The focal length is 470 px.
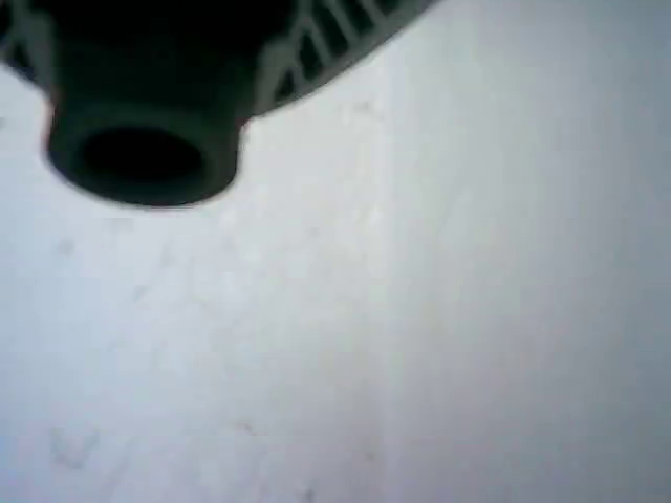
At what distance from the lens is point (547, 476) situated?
264 mm

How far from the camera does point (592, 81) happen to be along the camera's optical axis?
25.3cm

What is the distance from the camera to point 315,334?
0.839 feet

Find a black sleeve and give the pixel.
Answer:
(142, 147)

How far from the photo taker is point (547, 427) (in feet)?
0.863

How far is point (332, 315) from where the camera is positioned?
256 millimetres

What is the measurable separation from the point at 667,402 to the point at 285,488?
0.710 ft

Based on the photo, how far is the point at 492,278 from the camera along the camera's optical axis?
0.258m

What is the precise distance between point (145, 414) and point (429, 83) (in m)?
0.231

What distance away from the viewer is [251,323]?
25.4cm

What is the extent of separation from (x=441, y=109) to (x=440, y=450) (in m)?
0.184

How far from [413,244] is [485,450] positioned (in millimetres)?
120

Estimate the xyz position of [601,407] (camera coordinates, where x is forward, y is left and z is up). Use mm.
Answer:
(263, -150, -90)

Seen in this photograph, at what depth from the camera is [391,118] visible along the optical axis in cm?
25.2

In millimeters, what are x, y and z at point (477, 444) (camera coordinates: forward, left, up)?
(262, -81, -110)
